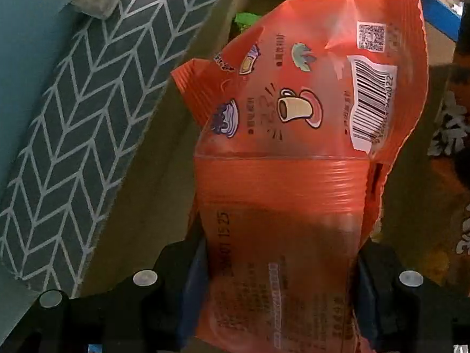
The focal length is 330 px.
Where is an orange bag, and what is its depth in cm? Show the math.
Pixel: (305, 145)
Edge pixels: (195, 188), (382, 191)
Apparent size = √((382 - 195)² + (191 - 188)²) = 187 px
Actual size ≈ 5.5 cm
Distance = focal length · actual size / apparent size = 330 · 5.5 / 187 = 9.7 cm
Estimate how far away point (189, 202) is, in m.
0.247
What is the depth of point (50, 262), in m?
0.212
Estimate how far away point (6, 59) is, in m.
0.173
